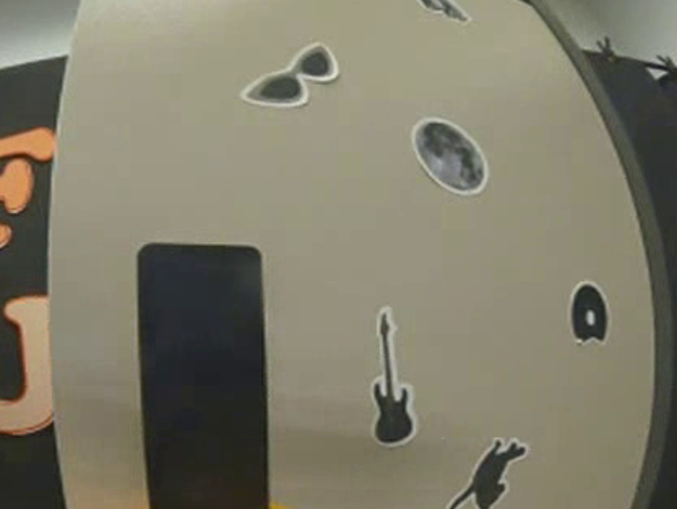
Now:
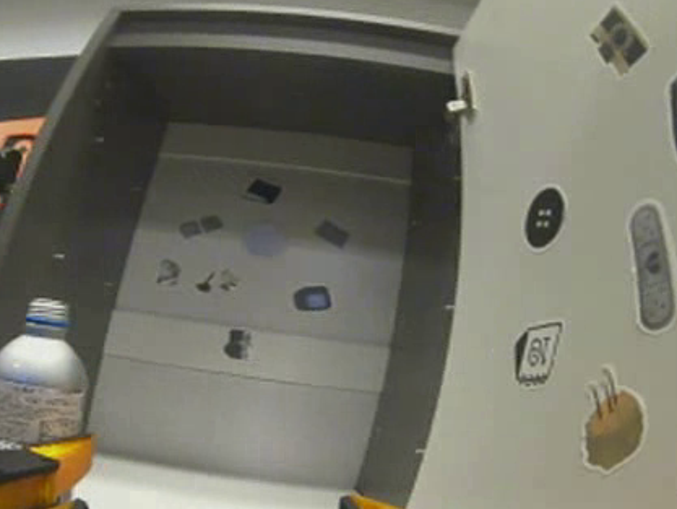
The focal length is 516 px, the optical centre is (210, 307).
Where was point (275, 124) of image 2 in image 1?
hidden
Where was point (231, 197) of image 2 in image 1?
hidden
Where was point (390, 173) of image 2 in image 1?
hidden
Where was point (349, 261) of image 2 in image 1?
hidden
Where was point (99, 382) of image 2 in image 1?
hidden
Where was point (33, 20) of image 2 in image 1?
out of view
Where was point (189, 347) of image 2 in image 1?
hidden
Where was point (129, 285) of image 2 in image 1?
hidden
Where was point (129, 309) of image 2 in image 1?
hidden
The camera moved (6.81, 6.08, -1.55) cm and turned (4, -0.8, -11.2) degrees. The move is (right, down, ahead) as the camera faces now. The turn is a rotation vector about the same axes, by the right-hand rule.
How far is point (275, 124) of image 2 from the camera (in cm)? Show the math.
Match in image 1: hidden, so can't triangulate
Depth ≈ 68.1 cm
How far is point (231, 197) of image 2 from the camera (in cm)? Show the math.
Match in image 1: hidden, so can't triangulate
Depth ≈ 69.5 cm
